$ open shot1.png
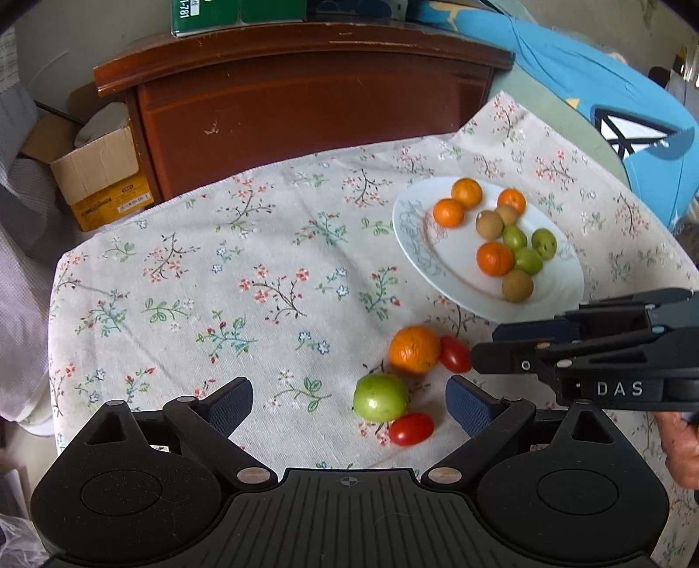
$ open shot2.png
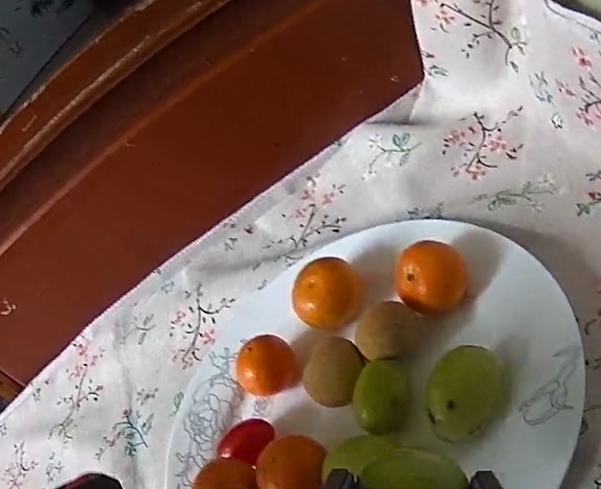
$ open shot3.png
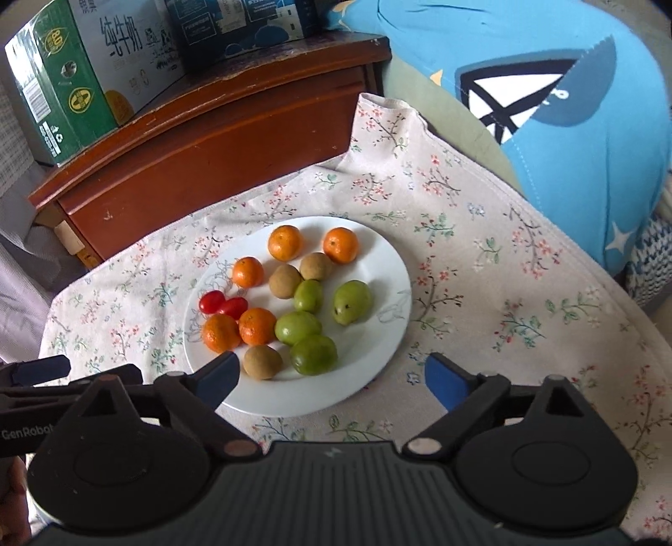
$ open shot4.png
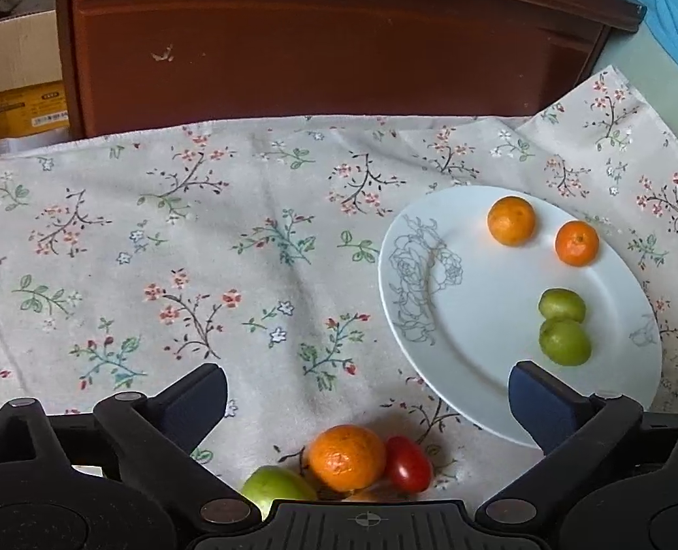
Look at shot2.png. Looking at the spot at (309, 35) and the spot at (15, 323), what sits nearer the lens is the spot at (309, 35).
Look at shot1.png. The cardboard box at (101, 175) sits 12.2 in from the camera.
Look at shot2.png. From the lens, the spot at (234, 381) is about 11.9 in away.
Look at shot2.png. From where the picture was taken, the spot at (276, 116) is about 14.7 in away.
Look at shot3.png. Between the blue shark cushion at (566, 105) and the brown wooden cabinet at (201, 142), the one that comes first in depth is the blue shark cushion.
